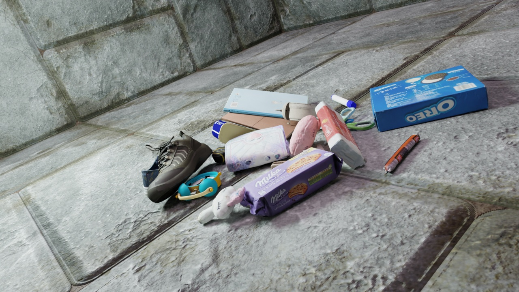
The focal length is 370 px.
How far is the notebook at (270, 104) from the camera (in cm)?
117.8
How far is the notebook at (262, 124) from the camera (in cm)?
110.0
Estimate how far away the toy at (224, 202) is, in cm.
74.6
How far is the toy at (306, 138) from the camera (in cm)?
90.1
